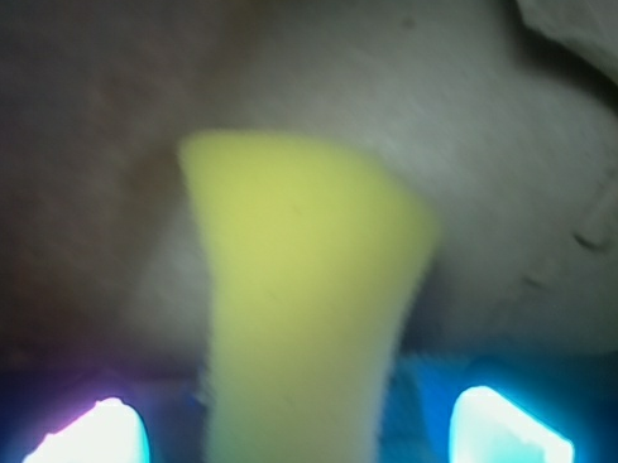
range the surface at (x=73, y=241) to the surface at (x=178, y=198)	0.024 m
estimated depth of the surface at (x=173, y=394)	0.080 m
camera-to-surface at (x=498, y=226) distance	0.081 m
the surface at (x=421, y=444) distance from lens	0.079 m
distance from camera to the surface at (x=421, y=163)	0.082 m
